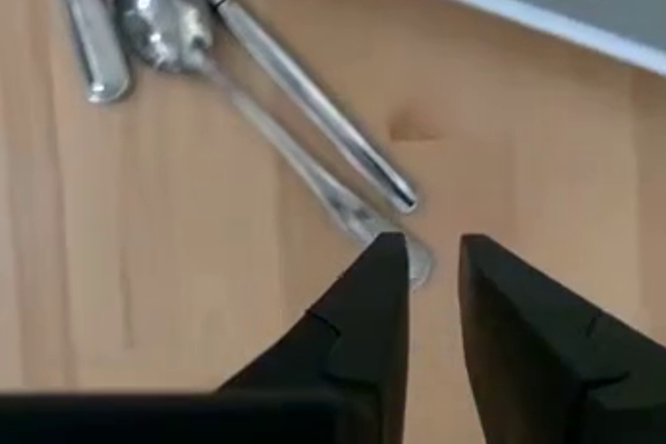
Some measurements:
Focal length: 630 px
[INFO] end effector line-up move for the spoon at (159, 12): Left by 3.9in / up by 0.9in
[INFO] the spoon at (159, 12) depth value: 10.2in
